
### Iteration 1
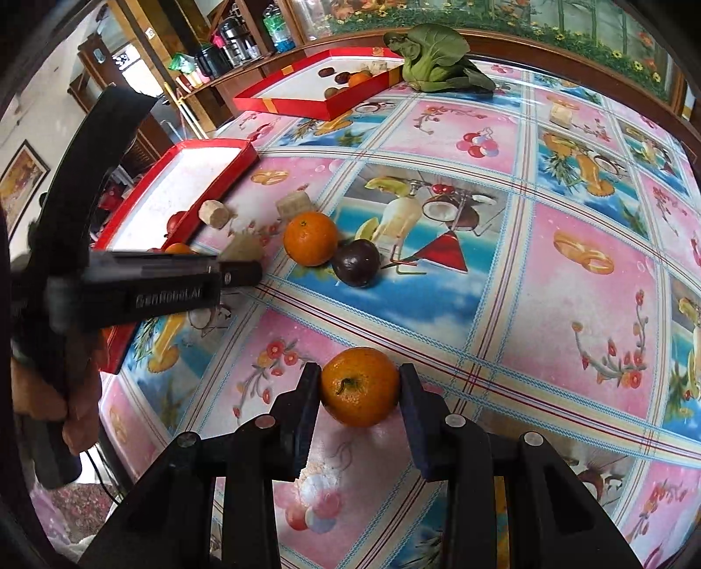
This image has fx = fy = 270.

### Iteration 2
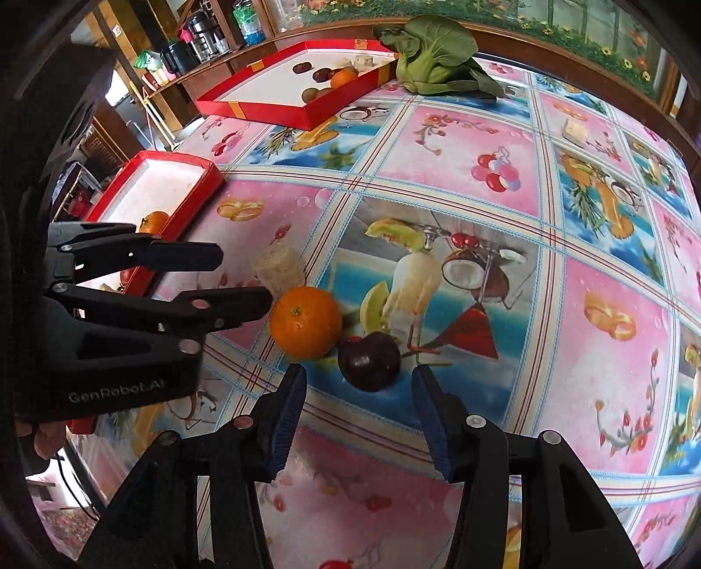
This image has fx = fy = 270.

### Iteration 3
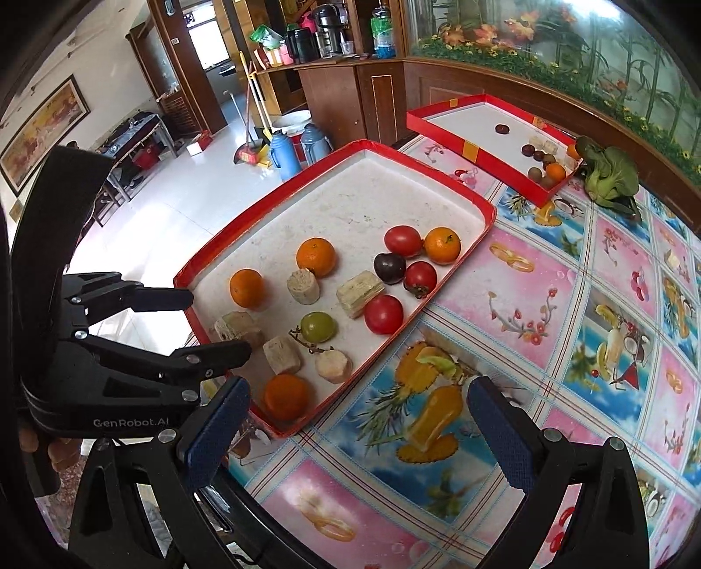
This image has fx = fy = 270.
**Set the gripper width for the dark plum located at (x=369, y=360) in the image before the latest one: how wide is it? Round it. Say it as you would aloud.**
three centimetres

